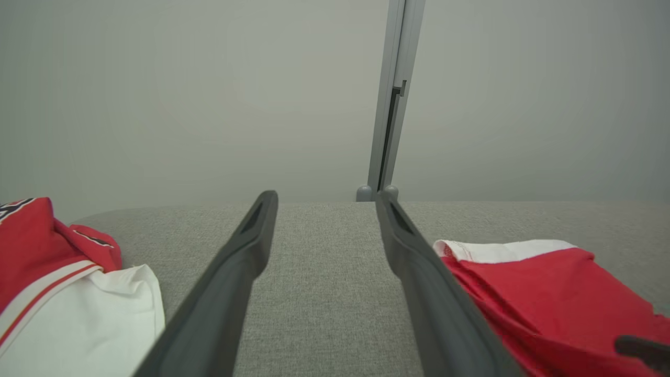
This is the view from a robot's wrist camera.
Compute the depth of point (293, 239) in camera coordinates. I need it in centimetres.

Depth: 29.4 cm.

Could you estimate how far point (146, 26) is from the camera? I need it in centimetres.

Point (146, 26) sits about 46.7 cm away.

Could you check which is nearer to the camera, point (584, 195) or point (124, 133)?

Looks like point (124, 133).

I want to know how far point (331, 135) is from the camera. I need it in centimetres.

The depth is 59.7 cm.

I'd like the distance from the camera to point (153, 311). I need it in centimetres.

Maybe 19.8 cm.

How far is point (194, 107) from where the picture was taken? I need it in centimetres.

Close to 54.5 cm.

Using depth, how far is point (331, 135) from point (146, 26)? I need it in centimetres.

My estimate is 41.6 cm.

